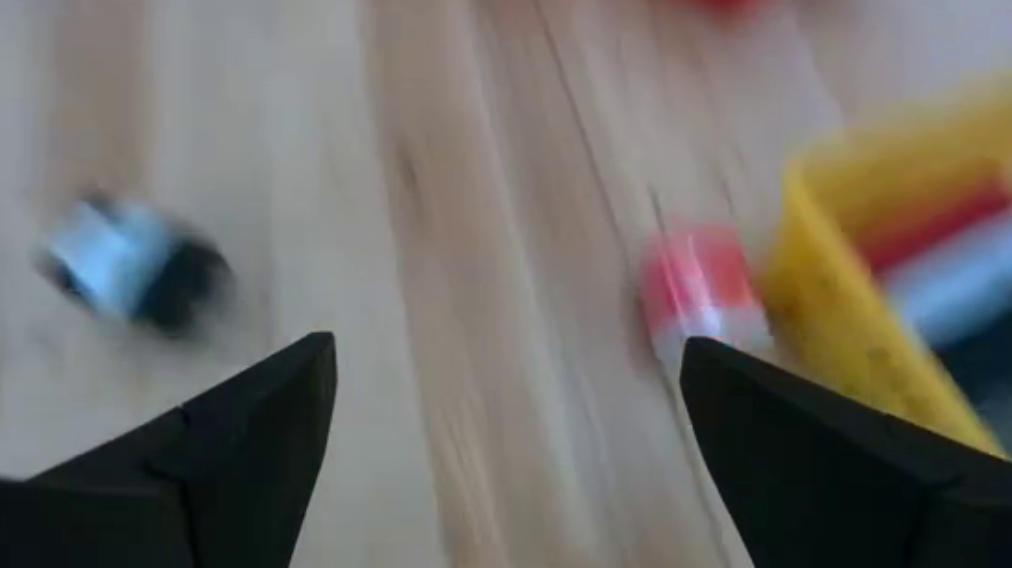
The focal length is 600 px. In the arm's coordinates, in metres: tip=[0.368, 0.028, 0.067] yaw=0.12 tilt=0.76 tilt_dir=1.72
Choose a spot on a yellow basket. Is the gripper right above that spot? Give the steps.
Yellow basket: pixel (894, 167)
Spot straight below the gripper: (497, 421)
Gap right in the image ≈ 0.115 m
Gap up in the image ≈ 0.067 m
Image right, in the arm's axes = (cos(yaw), sin(yaw)) = (cos(0.12), sin(0.12)) = (0.993, 0.120)
Image up, in the arm's axes = (-sin(yaw), cos(yaw)) = (-0.120, 0.993)
Move = gap right × image right + gap up × image up = 0.115 × (0.993, 0.120) + 0.067 × (-0.120, 0.993) = (0.106, 0.080) m
Target = tip + move = (0.368, 0.028) + (0.106, 0.080) = (0.474, 0.108) m
Length of the move = √(0.106² + 0.080²) = 0.133 m
Lined up (within 0.02 m)? 0.133 ≥ 0.02, so no
